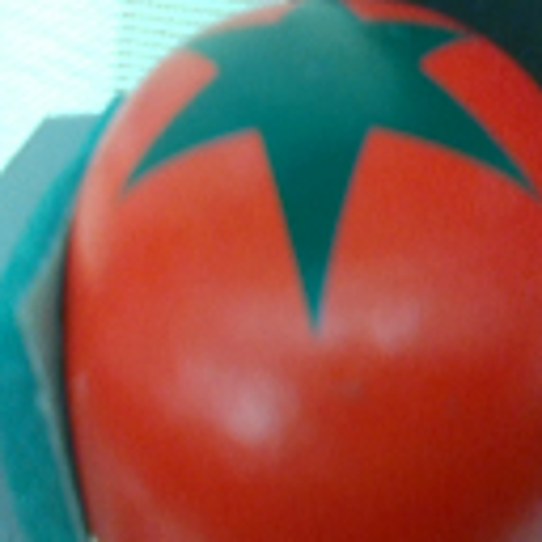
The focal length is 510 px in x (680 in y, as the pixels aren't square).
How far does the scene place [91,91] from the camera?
0.433 feet

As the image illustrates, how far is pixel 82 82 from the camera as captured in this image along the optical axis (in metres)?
0.131

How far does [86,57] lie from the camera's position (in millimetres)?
129

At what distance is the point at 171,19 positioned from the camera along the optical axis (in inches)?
4.92

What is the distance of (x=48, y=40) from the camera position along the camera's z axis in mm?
128

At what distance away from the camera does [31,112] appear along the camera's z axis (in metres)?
0.136

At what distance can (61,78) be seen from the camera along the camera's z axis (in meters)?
0.132

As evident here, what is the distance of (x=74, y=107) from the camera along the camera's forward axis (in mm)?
134
